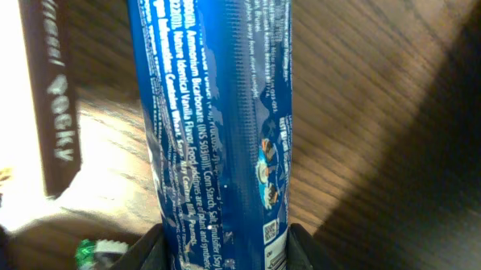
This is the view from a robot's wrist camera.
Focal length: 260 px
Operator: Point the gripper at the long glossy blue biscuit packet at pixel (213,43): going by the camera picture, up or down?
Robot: up
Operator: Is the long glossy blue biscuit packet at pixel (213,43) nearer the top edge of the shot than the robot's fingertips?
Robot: yes
